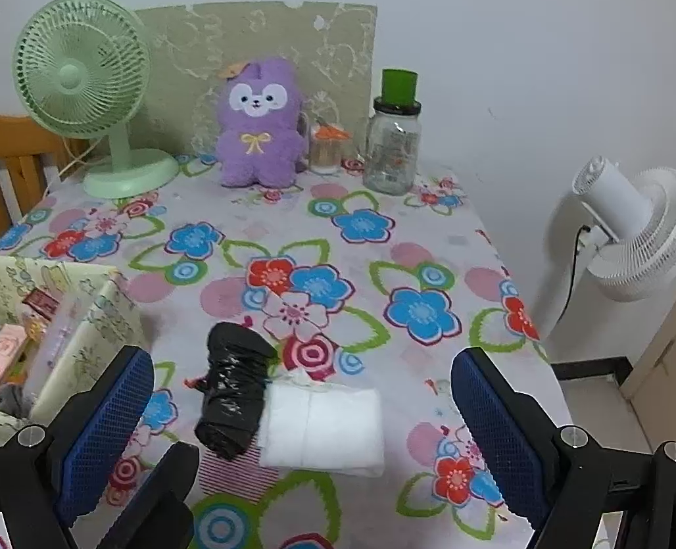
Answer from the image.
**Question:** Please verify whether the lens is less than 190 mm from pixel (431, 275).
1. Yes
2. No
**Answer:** 2

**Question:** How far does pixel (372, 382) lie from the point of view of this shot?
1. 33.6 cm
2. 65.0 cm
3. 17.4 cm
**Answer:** 1

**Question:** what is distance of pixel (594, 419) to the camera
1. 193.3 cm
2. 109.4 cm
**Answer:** 2

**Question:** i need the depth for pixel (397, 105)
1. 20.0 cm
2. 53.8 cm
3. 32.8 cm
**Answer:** 2

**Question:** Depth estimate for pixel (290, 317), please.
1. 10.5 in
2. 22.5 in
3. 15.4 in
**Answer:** 3

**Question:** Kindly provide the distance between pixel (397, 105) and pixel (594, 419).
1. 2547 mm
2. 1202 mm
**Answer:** 2

